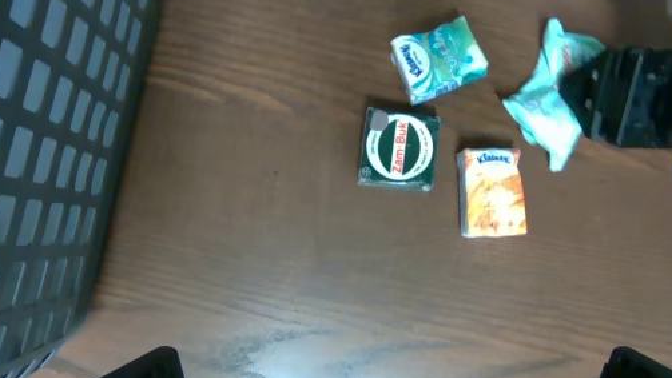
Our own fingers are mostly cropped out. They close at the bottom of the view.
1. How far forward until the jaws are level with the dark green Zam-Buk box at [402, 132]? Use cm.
Around 28.6 centimeters
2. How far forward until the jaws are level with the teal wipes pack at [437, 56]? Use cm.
Around 31.0 centimeters
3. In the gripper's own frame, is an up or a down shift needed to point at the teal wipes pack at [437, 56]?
Up
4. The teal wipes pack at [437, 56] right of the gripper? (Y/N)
Y
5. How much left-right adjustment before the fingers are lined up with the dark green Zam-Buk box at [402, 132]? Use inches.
Right: 0.4 inches
